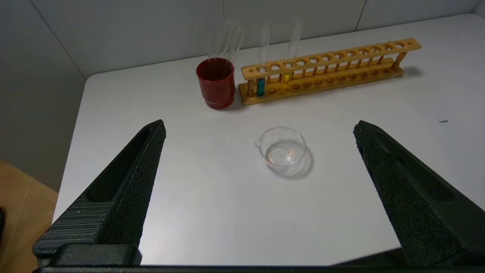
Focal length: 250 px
Is the dark red opaque cup under 10 cm across?
(a) Yes
(b) No
(a)
In relation to the dark red opaque cup, is the wooden rack at <362, 65> right or left in the image?
(a) right
(b) left
(a)
